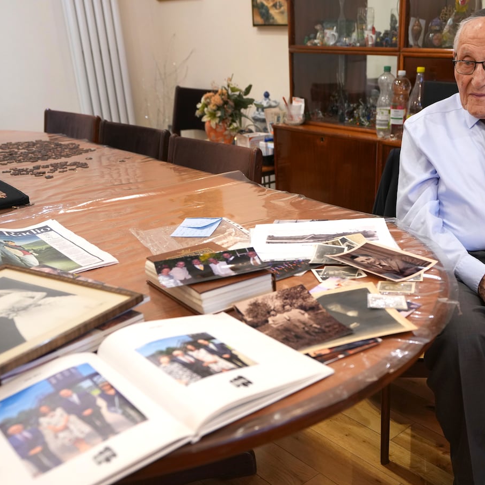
Is the plastic water bottle @ (384,104) further away from the camera than pixel (239,72)?
(1) Yes
(2) No
Answer: 2
Camera-wise, pixel (451,154) or pixel (101,0), which is closer?
(1) pixel (101,0)
(2) pixel (451,154)
Answer: 2
What distance is pixel (461,383) from the camera at?
(1) 215 centimeters
(2) 145 centimeters
Answer: 2
Estimate the real-world distance between pixel (461,383) and the plastic water bottle @ (384,104).
(1) 1511 centimeters
(2) 731 centimeters
(3) 171 centimeters
(4) 354 centimeters
Answer: 3
What's the as-the-crow-flies distance from pixel (239,72) to pixel (451,154)?
(1) 245 centimeters
(2) 523 centimeters
Answer: 1
